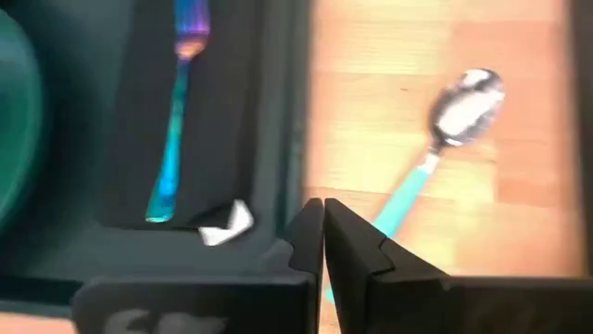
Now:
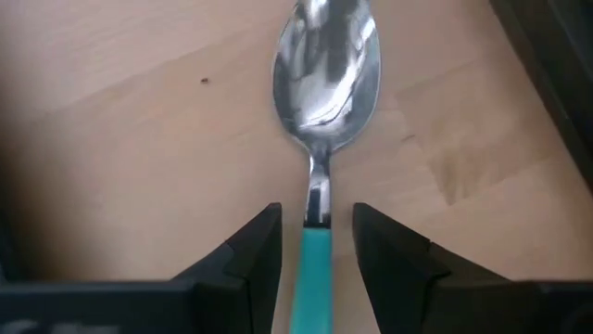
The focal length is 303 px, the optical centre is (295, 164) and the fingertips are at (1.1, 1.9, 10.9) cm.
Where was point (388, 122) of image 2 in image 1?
[484, 149]
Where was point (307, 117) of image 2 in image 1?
[441, 120]
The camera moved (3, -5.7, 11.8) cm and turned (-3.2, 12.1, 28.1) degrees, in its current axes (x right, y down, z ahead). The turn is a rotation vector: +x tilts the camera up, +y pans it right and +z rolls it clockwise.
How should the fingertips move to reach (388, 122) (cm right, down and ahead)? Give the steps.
In image 1: (484, 149)
Lens distortion: small
With the camera's turn undone = (484, 149) rotated by (3.2, -12.1, -28.1) degrees = (378, 69)
Shift in y = 69 - 122 = -53 px
Pixels from centre = 69 - 164 = -95 px
Depth = (focal length * move down - pixels from centre * move ahead) / shift = (303 * (-5.7) - (-95) * 11.8) / (-53) = (-1727.1 - (-1121)) / (-53) = -606.1 / (-53) = 11.4 cm
Right of the camera = (x - centre x) * depth / focal length = (388 - 295) * 11.4 / 303 = 3.5 cm
Down from the camera = (y - centre y) * depth / focal length = (122 - 164) * 11.4 / 303 = -1.6 cm
Offset = (right, down, depth) - fingertips = (3.5, -1.6, 11.4) - (1.1, 1.9, 10.9) = (2.4, -3.5, 0.5) cm
Between the fingers? no
